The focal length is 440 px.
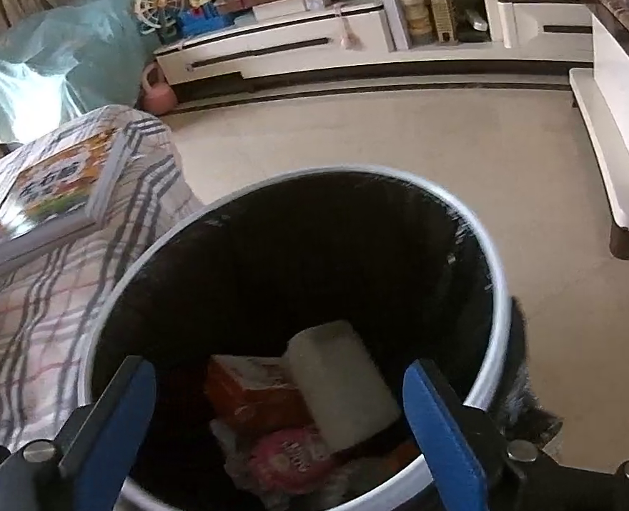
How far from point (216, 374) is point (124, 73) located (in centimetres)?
192.5

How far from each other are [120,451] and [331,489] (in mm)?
189

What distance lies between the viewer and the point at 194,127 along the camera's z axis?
70.89 inches

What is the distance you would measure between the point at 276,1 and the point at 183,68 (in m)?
0.603

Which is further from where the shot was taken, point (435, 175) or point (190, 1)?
point (190, 1)

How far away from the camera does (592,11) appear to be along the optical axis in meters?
0.664

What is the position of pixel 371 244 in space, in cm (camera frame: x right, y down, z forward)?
(3.3, -0.6, 25.5)

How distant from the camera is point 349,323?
29.7cm

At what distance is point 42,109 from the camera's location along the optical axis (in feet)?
5.574

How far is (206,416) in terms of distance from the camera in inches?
10.23

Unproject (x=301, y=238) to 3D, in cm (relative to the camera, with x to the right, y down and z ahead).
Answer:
(-0.8, -1.0, 26.7)

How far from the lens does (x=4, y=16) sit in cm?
191.6

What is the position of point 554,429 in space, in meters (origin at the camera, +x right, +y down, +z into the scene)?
(0.114, 0.081, 0.173)

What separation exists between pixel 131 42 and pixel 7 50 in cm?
76.2

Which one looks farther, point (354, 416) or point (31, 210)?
point (31, 210)

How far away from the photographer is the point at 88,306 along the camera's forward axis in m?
0.252

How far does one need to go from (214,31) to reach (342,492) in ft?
6.281

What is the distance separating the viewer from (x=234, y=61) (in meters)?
1.736

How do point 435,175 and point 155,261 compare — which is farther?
point 435,175

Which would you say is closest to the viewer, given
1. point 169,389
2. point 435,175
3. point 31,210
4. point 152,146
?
point 169,389

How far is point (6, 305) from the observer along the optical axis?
28.9cm

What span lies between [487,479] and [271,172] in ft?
4.314

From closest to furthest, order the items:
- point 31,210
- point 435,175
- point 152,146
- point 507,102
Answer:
1. point 31,210
2. point 152,146
3. point 435,175
4. point 507,102
